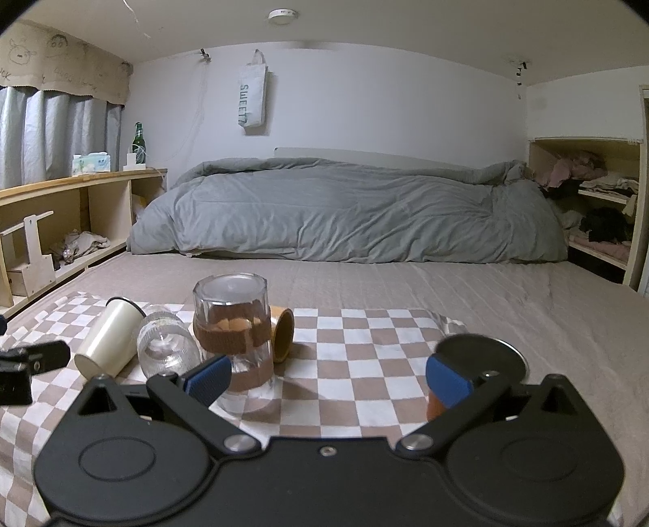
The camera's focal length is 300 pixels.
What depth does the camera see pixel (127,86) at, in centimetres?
That's 110.1cm.
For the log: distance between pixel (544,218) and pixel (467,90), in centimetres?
approx 77.6cm
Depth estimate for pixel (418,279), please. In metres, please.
Estimated at 0.919m.
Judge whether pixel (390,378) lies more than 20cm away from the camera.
Yes
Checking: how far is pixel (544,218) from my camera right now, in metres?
Its depth is about 1.113m.
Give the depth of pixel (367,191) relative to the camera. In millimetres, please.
Somewhere near 1195mm.
